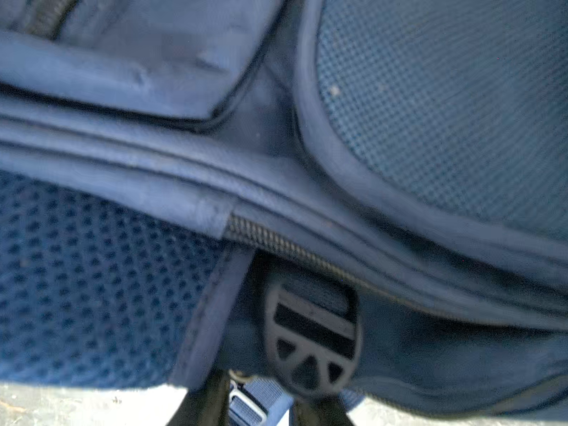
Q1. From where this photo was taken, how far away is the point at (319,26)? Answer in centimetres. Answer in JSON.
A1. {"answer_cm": 6}

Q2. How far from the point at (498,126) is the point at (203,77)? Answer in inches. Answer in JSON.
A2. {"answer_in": 3}

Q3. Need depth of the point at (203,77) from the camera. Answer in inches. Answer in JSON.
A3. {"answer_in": 2}

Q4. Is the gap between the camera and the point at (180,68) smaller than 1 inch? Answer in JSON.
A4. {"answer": false}

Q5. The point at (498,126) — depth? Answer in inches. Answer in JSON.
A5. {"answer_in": 3}

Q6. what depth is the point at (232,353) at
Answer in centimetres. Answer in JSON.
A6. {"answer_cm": 7}

